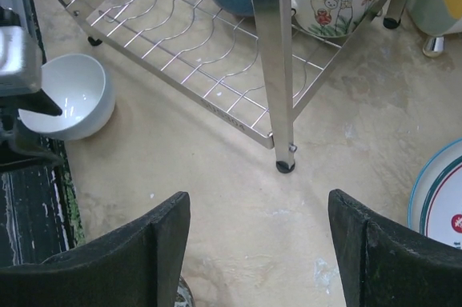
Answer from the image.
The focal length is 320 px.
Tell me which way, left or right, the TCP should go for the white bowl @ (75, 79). Left
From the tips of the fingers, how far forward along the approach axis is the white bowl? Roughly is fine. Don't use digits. Twenty-nine centimetres
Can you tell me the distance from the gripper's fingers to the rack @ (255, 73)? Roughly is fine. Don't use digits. Thirty-three centimetres
